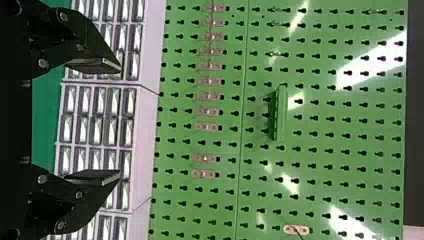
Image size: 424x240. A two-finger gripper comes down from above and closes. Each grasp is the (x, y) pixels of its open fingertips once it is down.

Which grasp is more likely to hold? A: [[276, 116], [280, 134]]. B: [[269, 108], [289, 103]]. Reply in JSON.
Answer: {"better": "B", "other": "too_narrow"}

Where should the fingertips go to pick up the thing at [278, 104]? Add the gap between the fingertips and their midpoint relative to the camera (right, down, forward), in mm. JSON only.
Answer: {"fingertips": [[271, 115], [288, 116]], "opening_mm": 49, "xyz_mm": [196, -17, 636]}

